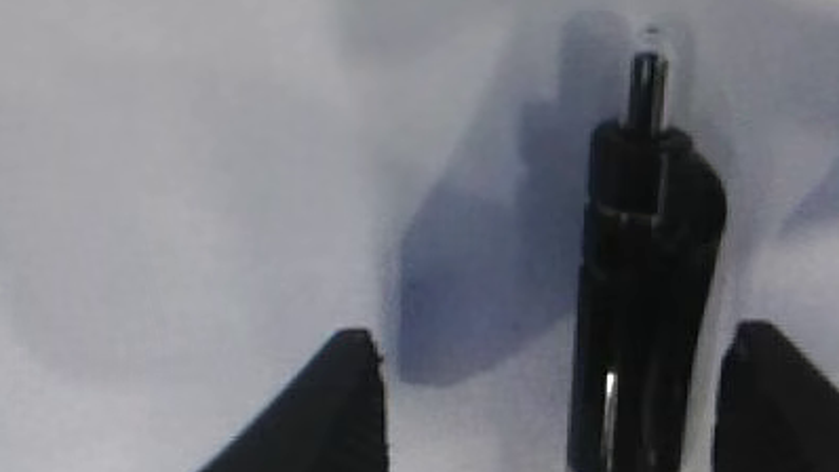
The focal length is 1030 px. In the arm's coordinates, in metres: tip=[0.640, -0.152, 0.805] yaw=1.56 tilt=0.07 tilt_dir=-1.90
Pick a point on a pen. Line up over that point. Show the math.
Pen: at (656, 209)
Spot straight below the gripper: (547, 320)
Error right in the picture ≈ 0.013 m
Error up in the picture ≈ 0.019 m
Picture right, in the arm's axes = (cos(yaw), sin(yaw)) = (cos(1.56), sin(1.56)) = (0.011, 1.000)
Picture up, in the arm's axes = (-sin(yaw), cos(yaw)) = (-1.000, 0.011)
Move = error right × picture right + error up × picture up = 0.013 × (0.011, 1.000) + 0.019 × (-1.000, 0.011) = (-0.019, 0.013) m
Goal = tip + move = (0.640, -0.152) + (-0.019, 0.013) = (0.621, -0.139) m
Distance to move = √((-0.019)² + 0.013²) = 0.023 m
Lined up before the move (within 0.02 m)? 0.023 ≥ 0.02, so no
